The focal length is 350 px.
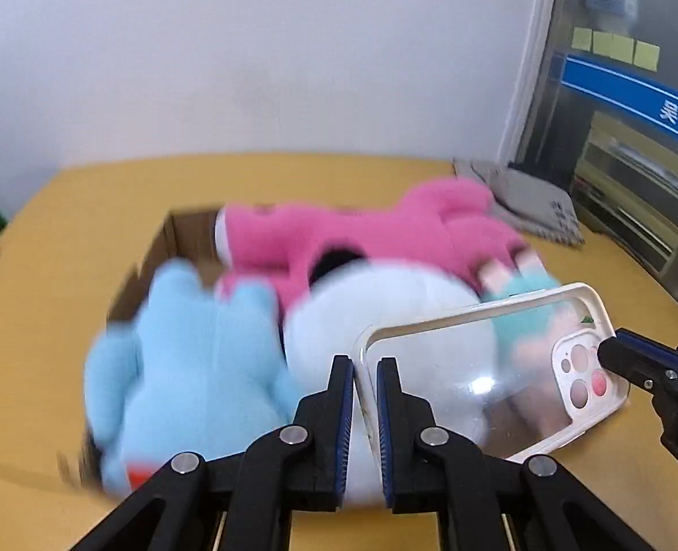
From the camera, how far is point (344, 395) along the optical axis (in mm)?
101

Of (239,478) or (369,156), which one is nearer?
(239,478)

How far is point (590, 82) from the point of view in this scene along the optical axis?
2.282 feet

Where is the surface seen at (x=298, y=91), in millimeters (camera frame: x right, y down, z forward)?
(-103, -440, 762)

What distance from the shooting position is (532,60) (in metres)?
0.782

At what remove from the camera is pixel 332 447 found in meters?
0.079

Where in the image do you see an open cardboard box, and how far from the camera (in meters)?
(179, 232), 0.406 meters

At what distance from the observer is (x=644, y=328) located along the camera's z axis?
1.443 ft

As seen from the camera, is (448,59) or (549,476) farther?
(448,59)

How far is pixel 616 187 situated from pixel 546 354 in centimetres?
86.9

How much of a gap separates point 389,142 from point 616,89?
670 millimetres

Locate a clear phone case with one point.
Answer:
(484, 351)

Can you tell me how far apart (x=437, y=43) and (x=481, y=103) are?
229 millimetres

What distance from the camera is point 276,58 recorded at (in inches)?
27.54

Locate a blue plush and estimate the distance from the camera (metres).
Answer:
(190, 362), 0.208 metres

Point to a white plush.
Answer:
(391,311)

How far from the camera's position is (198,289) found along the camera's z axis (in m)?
0.261

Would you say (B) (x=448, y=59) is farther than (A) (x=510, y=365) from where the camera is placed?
Yes

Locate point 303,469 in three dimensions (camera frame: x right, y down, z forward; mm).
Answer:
(-9, 44, 72)

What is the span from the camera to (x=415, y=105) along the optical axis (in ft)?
2.753

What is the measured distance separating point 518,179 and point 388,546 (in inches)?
31.01
